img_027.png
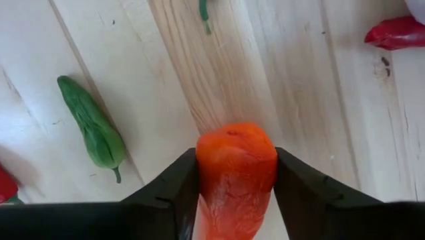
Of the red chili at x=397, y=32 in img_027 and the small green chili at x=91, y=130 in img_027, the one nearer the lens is the red chili.
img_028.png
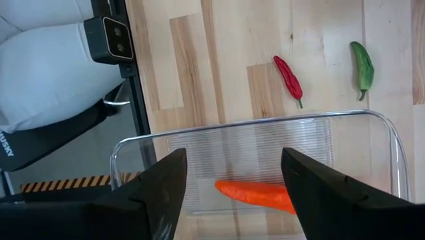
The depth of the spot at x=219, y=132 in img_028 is 28 centimeters.
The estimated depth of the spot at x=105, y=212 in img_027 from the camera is 4 centimeters.
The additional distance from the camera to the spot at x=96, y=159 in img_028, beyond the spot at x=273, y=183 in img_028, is 93 centimeters.
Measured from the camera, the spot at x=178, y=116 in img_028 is 29 centimeters away.
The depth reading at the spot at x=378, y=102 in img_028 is 24 centimeters.
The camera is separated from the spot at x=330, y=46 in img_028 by 24 centimeters.
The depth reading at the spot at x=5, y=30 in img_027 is 11 centimeters.
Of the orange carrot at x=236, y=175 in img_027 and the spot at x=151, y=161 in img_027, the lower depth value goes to the orange carrot at x=236, y=175 in img_027.
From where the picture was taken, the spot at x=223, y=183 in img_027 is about 9 centimeters away.
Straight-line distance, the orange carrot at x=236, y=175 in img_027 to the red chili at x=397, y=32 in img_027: 9 centimeters.
